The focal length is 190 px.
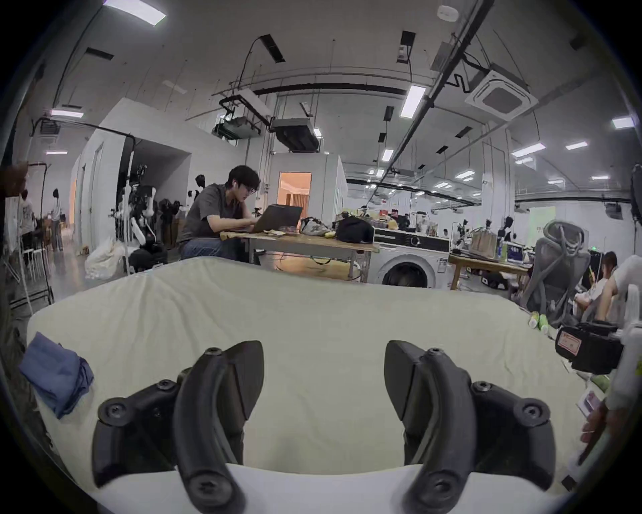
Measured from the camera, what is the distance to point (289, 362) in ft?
1.147

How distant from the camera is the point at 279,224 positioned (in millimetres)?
1362

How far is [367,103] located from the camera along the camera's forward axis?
16.188ft

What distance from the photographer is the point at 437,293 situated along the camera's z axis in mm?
878

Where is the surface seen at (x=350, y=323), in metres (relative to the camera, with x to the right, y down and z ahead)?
(0.088, 0.194, 0.540)

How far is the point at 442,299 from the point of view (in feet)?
2.568

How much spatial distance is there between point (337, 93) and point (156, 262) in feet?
21.184

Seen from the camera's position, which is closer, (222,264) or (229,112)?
(222,264)

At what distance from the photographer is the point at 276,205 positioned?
4.042 ft

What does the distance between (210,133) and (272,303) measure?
5.672 m

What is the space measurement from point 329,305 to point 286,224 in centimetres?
96.1

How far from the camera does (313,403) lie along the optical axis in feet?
0.830

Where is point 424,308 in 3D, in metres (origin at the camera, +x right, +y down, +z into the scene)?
(0.413, 0.202, 0.677)

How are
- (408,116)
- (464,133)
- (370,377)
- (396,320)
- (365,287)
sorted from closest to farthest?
(370,377)
(396,320)
(365,287)
(408,116)
(464,133)

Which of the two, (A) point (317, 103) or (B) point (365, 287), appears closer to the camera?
(B) point (365, 287)

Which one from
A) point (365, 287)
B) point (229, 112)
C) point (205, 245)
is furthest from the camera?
point (229, 112)

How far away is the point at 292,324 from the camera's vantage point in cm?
50.0

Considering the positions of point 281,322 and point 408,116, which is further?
point 408,116

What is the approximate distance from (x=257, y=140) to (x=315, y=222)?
5.608 m

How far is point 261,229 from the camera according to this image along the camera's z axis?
1.188m

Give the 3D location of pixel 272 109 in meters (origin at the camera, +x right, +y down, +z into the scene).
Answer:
(-1.523, -4.622, 4.632)

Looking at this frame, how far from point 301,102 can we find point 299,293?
274.21 inches

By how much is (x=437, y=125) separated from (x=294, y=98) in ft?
17.399
